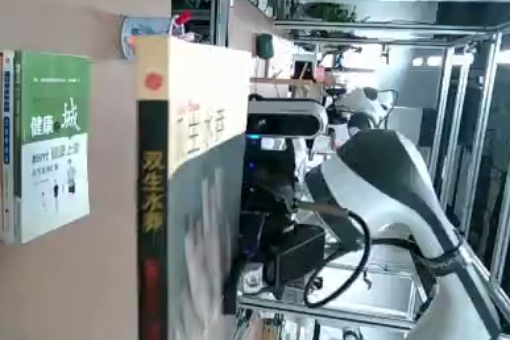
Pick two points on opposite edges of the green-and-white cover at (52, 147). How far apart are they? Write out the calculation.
True size ≈ 23.5 cm
Endpoints: (52, 54), (52, 229)
Apparent size = 229 - 54 = 175 px
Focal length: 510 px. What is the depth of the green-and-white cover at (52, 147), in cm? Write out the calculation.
Distance from the camera = focal length · true size / apparent size = 510 · 23.5 / 175 = 68.5 cm
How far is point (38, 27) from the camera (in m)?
0.700
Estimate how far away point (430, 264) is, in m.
0.574
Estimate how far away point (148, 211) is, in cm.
16.3
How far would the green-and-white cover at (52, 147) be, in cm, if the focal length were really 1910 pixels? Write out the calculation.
Distance from the camera = focal length · true size / apparent size = 1910 · 23.5 / 175 = 256.5 cm
